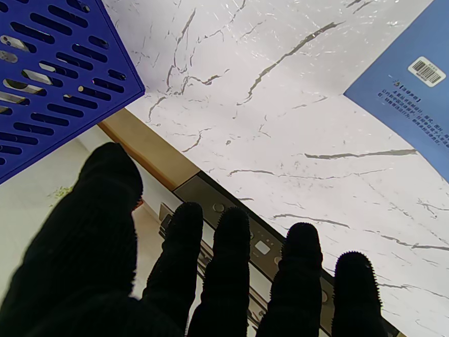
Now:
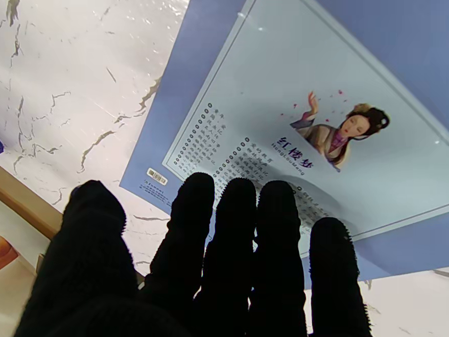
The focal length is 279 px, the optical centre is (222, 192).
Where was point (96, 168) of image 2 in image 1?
[270, 92]
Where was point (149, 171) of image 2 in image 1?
[417, 63]
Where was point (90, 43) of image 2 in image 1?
out of view
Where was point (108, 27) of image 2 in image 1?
out of view
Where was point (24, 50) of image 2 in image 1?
out of view
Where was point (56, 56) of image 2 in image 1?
out of view
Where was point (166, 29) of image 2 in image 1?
out of view
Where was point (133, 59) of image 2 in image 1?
out of view
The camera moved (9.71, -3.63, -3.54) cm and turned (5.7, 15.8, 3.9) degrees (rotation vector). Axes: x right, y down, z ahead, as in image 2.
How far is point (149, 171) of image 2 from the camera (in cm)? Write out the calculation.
Match in image 1: (417, 63)
Lens distortion: small
Corrected for the turn = (417, 63) rotated by (-5.7, -15.8, -3.9) degrees = (308, 101)
Disparity in x = 308 - 149 = 159 px
Pixels from centre = 308 - 222 = 86 px
Depth = (focal length * move right - pixels from centre * move ahead) / disparity = (279 * 9.71 - 86 * (-3.54)) / 159 = (2709.09 - (-304.44)) / 159 = 3013.53 / 159 = 19.0 cm
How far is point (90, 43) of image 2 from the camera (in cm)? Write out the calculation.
Match in image 1: out of view, so can't triangulate
Depth by eye ≈ 16.6 cm
